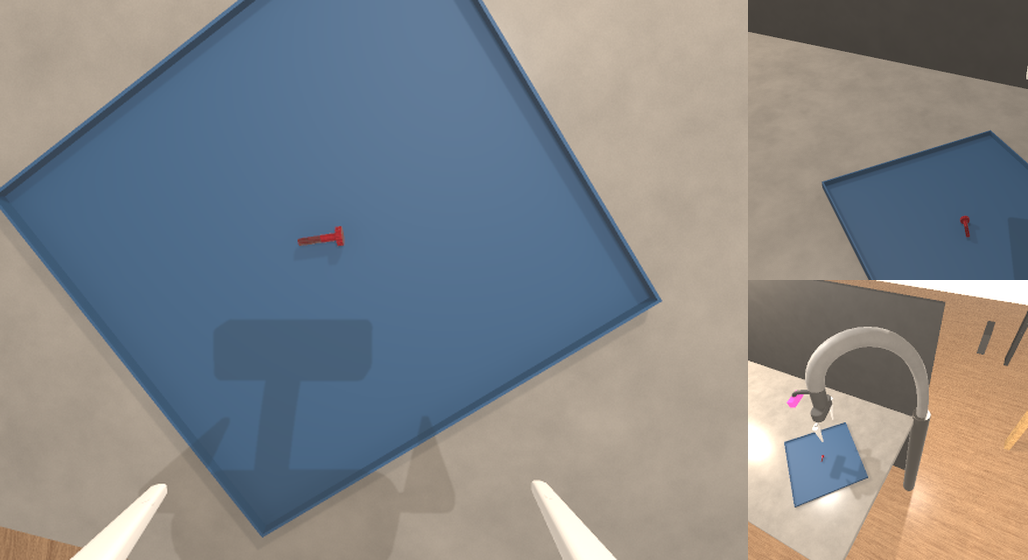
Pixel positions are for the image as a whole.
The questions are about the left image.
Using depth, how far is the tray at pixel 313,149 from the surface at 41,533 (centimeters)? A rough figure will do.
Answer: Straight-line distance, the tray at pixel 313,149 to the surface at 41,533: 34 centimeters.
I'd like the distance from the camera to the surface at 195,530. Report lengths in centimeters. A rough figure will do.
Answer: The distance between the lens and the surface at 195,530 is 34 centimeters.
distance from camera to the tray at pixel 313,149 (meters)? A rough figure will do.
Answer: The depth of the tray at pixel 313,149 is 0.28 meters.
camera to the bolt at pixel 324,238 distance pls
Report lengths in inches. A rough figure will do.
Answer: Seen from the camera, the bolt at pixel 324,238 lies at a depth of 11 inches.
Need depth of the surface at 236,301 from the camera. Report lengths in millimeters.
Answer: From the viewpoint of this photo, the surface at 236,301 is 304 millimeters away.
